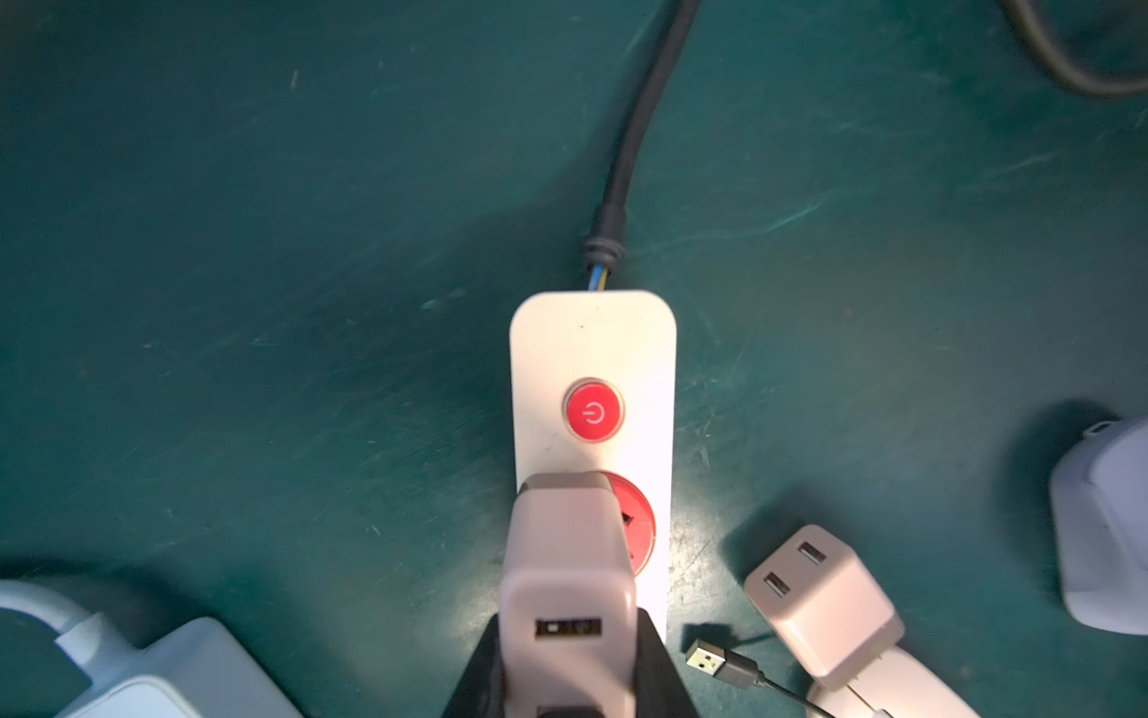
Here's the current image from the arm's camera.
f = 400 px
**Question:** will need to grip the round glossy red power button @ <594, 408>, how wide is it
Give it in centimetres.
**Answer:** Around 1.4 cm across.

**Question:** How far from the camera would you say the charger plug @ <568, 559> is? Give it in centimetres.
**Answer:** Around 7.4 cm.

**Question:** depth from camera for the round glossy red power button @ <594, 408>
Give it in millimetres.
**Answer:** The round glossy red power button @ <594, 408> sits about 106 mm away.

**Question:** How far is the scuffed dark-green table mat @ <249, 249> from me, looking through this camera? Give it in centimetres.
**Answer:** Its depth is about 12.0 cm.

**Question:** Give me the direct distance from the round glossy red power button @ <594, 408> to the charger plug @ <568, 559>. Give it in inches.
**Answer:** It's about 1.6 in.

